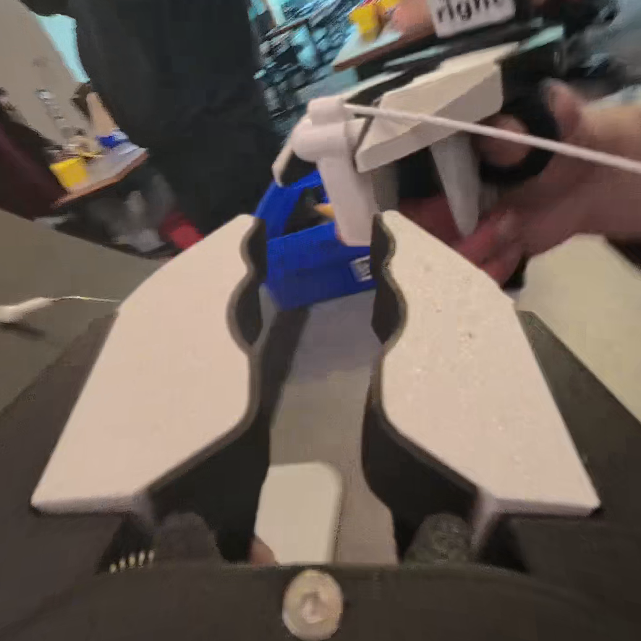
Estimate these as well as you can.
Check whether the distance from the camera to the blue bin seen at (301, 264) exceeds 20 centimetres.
yes
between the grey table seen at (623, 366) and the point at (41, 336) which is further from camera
For the grey table seen at (623, 366) versus the point at (41, 336), the deeper object is the grey table seen at (623, 366).
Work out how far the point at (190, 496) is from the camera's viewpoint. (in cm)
The distance from the camera to the point at (190, 496) is 7.0 centimetres.
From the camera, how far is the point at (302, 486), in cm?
Looking through the camera, the point at (302, 486) is about 40.4 centimetres away.
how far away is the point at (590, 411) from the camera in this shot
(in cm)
The distance from the camera to the point at (590, 411) comes out to 7.6 centimetres.
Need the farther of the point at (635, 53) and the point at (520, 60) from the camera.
Comparing how far the point at (635, 53) and the point at (520, 60) are from the camera, the farther is the point at (635, 53).
